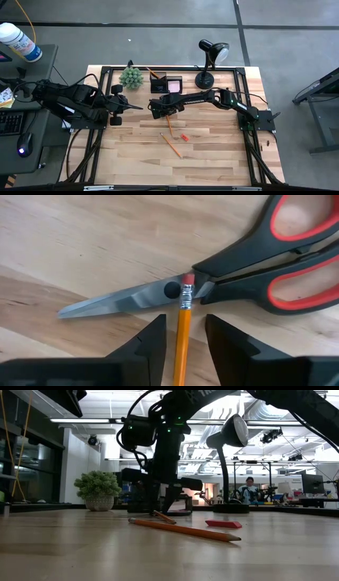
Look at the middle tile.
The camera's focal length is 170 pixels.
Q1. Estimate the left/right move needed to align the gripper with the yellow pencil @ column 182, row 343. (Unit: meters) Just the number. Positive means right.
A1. -0.004

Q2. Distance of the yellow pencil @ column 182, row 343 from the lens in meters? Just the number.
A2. 0.100

